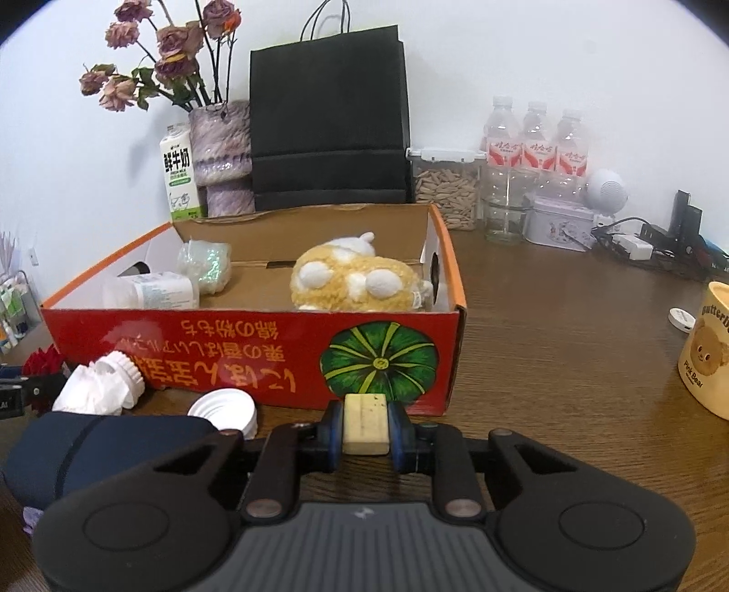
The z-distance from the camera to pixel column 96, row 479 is 4 inches.
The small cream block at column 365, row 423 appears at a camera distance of 4 inches.
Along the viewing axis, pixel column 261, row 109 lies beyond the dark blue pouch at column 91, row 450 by 13 inches.
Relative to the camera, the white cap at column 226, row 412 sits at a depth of 7 inches.
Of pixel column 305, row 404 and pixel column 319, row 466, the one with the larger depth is pixel column 305, row 404.
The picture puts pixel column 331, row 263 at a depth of 10 inches.
